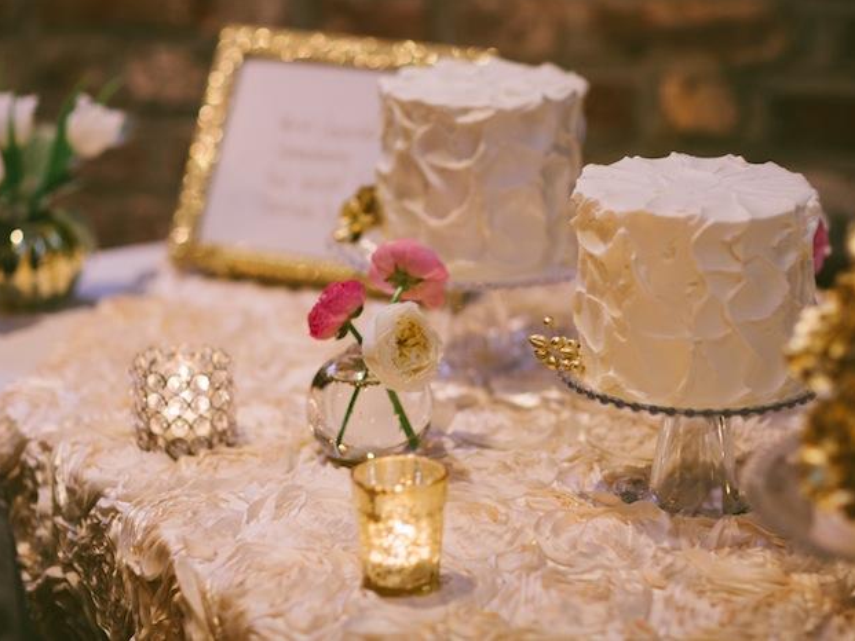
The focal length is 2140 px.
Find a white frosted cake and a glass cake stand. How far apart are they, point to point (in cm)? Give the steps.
White frosted cake: pixel (691, 277), depth ~ 138.7 cm
Glass cake stand: pixel (687, 454), depth ~ 148.2 cm
Offset in the image plane ~ 12.3 cm
Depth offset = 148.2 - 138.7 = 9.5 cm
Straight-line distance = sqrt(offset in the image plane**2 + depth offset**2) = sqrt(12.3**2 + 9.5**2) = 15.5 cm
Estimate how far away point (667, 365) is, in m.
1.40
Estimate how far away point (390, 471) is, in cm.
137.2
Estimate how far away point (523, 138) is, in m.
1.63
